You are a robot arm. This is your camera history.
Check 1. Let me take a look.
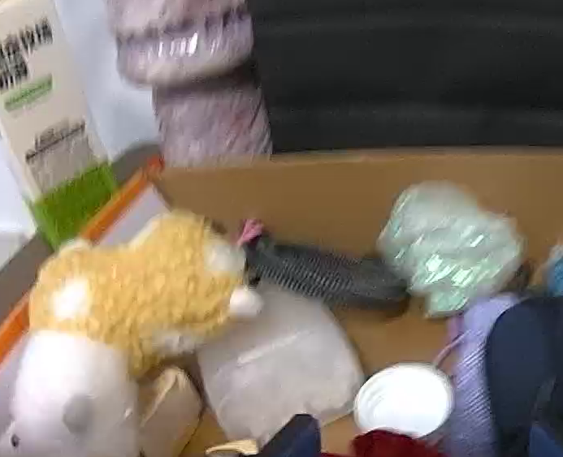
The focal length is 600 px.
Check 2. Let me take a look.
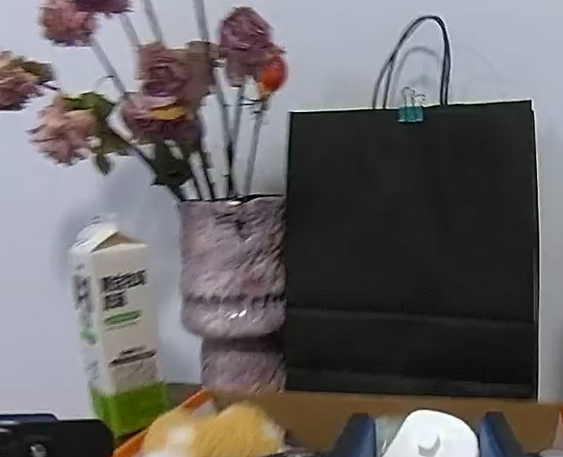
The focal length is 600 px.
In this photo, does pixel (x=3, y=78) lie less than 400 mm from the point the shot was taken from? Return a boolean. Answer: false
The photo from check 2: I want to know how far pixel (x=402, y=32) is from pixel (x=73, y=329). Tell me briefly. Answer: approx 654 mm
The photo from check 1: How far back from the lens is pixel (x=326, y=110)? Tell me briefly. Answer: Roughly 405 mm from the viewpoint.
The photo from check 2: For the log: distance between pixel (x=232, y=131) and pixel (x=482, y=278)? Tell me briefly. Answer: approx 283 mm
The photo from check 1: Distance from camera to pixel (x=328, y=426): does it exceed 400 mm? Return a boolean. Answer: false
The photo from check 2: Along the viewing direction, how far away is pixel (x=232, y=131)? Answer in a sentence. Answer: That's 605 mm.
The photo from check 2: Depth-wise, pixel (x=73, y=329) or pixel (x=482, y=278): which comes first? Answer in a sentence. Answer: Pretty sure it's pixel (x=482, y=278).
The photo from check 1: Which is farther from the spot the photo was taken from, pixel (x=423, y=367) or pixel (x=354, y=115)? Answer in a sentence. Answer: The farther one is pixel (x=354, y=115).
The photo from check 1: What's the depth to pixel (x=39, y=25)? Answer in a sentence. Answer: The depth is 403 mm.
